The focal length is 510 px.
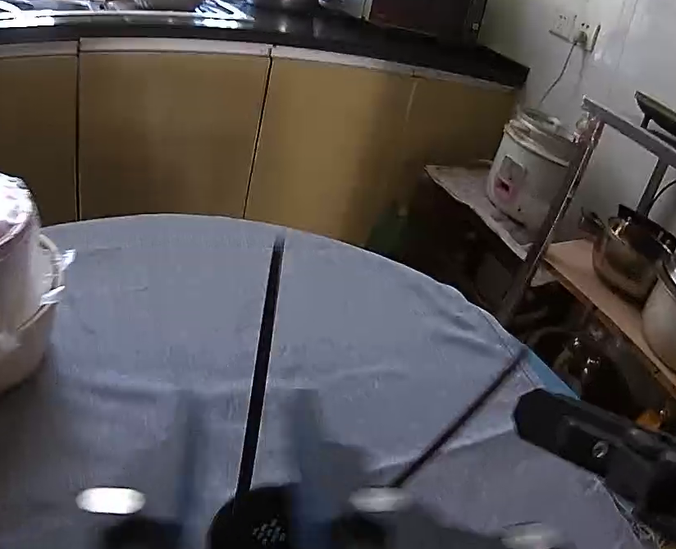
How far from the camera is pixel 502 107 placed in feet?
4.816

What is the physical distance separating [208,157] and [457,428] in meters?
0.879

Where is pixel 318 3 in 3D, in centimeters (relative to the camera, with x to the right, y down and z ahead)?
(-2.8, -83.6, 140.8)

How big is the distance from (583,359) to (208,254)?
0.780 meters

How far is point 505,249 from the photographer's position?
3.815ft

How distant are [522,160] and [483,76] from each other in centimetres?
38.2

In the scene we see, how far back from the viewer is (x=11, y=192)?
337 millimetres

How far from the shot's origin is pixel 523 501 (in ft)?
1.371

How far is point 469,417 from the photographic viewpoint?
48.8cm

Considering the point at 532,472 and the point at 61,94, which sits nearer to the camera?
the point at 532,472

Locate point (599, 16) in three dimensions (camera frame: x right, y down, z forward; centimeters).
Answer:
(78.0, -71.0, 116.1)

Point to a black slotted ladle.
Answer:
[259, 386]

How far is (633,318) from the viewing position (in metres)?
0.808

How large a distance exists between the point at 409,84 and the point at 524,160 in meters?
0.366

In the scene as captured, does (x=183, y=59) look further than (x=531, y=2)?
No

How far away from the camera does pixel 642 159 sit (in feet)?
3.669

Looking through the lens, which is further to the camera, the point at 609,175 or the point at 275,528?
the point at 609,175

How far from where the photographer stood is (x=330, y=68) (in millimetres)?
1134
